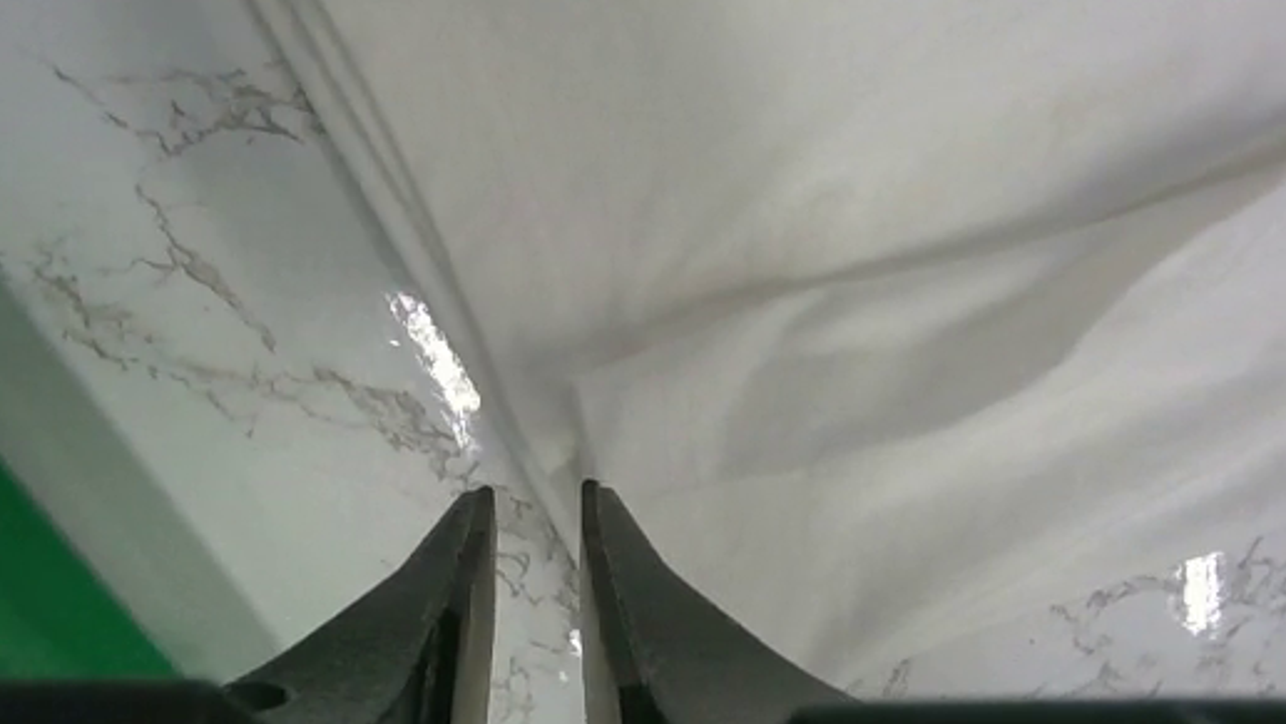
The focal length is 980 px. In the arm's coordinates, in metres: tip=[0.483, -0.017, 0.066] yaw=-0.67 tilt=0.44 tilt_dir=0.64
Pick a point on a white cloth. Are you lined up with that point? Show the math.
White cloth: pixel (837, 145)
Spot straight below the gripper: (505, 367)
Error right in the picture ≈ 0.063 m
Error up in the picture ≈ 0.041 m
Picture right, in the arm's axes = (cos(yaw), sin(yaw)) = (cos(-0.67), sin(-0.67)) = (0.784, -0.621)
Picture up, in the arm's axes = (-sin(yaw), cos(yaw)) = (0.621, 0.784)
Move = error right × picture right + error up × picture up = 0.063 × (0.784, -0.621) + 0.041 × (0.621, 0.784) = (0.075, -0.007) m
Goal = tip + move = (0.483, -0.017) + (0.075, -0.007) = (0.558, -0.024) m
Length of the move = √(0.075² + (-0.007)²) = 0.075 m
Lined up (within 0.02 m)? 0.075 ≥ 0.02, so no
